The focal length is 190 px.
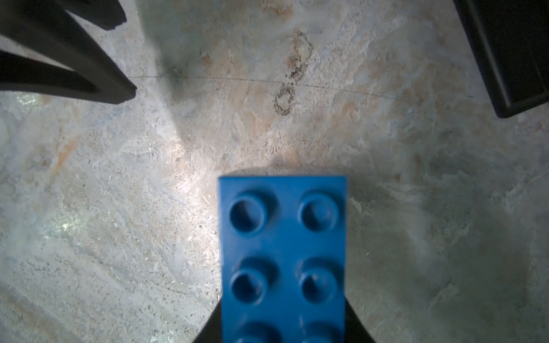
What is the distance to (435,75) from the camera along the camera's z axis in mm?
123

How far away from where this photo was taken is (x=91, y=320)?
138 mm

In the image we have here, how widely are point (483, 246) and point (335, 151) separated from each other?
11.1cm

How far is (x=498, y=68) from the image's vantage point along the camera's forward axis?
0.118 m

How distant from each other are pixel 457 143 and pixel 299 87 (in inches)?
4.19

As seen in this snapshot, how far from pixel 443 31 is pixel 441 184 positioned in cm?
9.2

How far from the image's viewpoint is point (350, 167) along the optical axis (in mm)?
127

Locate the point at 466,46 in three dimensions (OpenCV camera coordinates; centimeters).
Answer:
(12.0, -7.4, 12.4)

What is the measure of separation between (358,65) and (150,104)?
0.141m

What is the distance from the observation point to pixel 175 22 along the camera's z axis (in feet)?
0.423

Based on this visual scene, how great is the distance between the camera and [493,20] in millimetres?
117

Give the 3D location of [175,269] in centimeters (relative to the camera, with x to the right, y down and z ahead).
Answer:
(-7.1, 6.5, 13.4)

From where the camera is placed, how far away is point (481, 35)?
120 mm

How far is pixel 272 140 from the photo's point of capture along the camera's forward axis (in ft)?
0.421

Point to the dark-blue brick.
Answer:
(282, 252)
